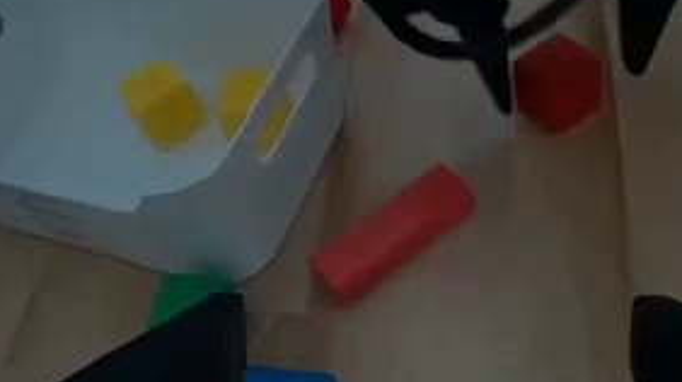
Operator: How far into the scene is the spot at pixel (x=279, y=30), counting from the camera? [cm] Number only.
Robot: 39.6
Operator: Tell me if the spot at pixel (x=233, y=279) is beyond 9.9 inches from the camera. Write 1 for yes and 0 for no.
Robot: 1
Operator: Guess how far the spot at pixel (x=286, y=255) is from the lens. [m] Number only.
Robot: 0.365
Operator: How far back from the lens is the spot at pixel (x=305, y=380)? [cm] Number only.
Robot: 30.8
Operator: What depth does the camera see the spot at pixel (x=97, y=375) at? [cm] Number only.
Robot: 7.9
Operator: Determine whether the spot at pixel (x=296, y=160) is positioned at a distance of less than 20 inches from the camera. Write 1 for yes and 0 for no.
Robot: 1
